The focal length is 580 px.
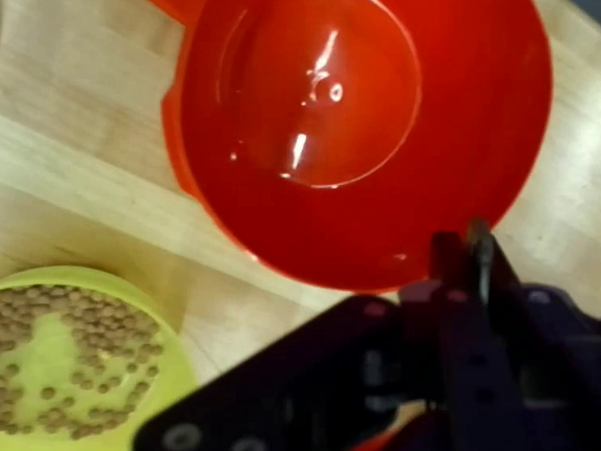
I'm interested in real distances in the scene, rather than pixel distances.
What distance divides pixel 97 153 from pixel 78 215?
0.097 feet

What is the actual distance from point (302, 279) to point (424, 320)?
91mm

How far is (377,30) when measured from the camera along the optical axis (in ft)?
0.878

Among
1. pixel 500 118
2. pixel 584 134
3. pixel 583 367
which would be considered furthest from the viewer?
pixel 584 134

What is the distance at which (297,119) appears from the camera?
27.3 centimetres

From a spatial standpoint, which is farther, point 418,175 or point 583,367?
point 418,175

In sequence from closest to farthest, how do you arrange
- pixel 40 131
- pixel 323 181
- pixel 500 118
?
pixel 500 118 < pixel 40 131 < pixel 323 181

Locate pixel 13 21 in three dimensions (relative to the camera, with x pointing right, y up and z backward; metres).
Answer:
(-0.112, 0.081, -0.243)

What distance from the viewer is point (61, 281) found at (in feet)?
0.856

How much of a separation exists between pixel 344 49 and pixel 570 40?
0.408 ft

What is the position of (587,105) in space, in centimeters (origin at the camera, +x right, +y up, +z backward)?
(15.8, 6.6, -30.5)

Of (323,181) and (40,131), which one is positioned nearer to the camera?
(40,131)

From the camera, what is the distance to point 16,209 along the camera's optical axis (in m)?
0.264

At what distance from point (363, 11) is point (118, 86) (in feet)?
0.370

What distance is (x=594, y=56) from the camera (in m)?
0.297

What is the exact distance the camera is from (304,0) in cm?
25.8

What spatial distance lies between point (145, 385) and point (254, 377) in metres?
0.216

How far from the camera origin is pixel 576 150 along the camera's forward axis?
31.1 centimetres

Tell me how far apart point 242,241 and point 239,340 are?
4.42 inches

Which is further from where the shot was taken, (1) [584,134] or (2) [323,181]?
(1) [584,134]

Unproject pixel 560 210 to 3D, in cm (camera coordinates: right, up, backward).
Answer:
(14.9, 0.9, -32.0)

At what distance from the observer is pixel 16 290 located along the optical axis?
27.2cm

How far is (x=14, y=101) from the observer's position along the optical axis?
25.1cm
